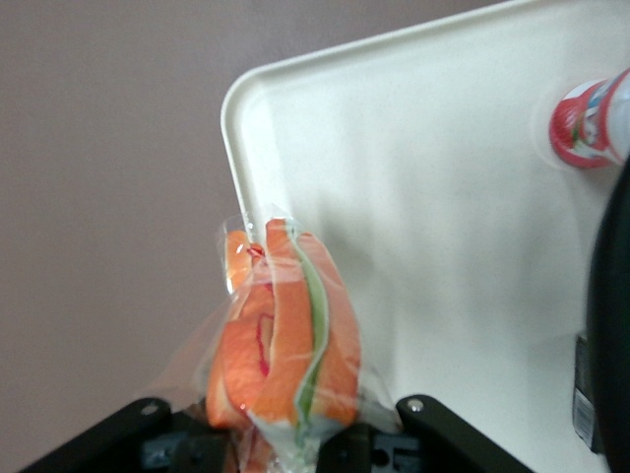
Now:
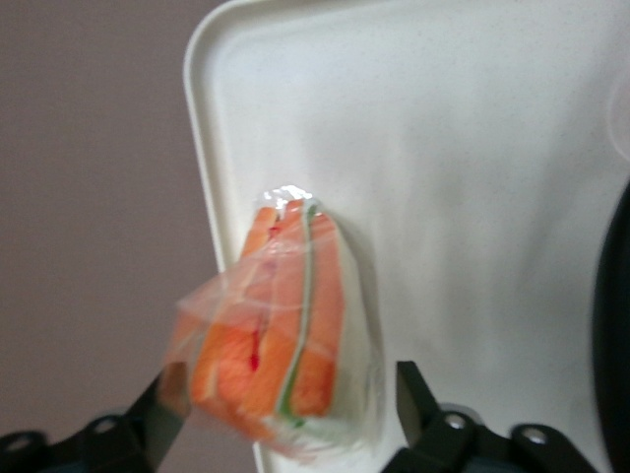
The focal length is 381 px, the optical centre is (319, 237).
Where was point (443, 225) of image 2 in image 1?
[419, 220]
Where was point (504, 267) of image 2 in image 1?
[467, 249]
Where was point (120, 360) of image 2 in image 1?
[180, 341]
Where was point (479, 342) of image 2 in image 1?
[454, 307]
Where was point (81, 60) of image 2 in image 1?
[141, 116]
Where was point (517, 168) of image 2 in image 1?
[470, 175]
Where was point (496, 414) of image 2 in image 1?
[472, 362]
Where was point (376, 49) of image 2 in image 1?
[360, 95]
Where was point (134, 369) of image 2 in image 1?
[191, 347]
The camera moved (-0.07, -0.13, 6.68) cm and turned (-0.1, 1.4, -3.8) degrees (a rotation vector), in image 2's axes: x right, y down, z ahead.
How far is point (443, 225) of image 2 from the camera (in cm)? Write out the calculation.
In image 1: (419, 220)
Lens distortion: small
Corrected for the turn = (419, 220) rotated by (0.1, -1.4, 3.8) degrees = (410, 226)
Disparity in x = 410 - 443 = -33 px
Pixels from centre = 410 - 319 = 91 px
Depth = (focal length * move right - pixels from centre * move ahead) / disparity = (381 * (-0.07) - 91 * 6.68) / (-33) = (-26.67 - 607.88) / (-33) = -634.55 / (-33) = 19.2 cm
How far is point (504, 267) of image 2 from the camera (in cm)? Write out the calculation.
In image 1: (467, 249)
Lens distortion: small
Corrected for the turn = (467, 249) rotated by (0.1, -1.4, 3.8) degrees = (455, 258)
Disparity in x = 455 - 504 = -49 px
Pixels from centre = 455 - 319 = 136 px
Depth = (focal length * move right - pixels from centre * move ahead) / disparity = (381 * (-0.07) - 136 * 6.68) / (-49) = (-26.67 - 908.48) / (-49) = -935.15 / (-49) = 19.1 cm
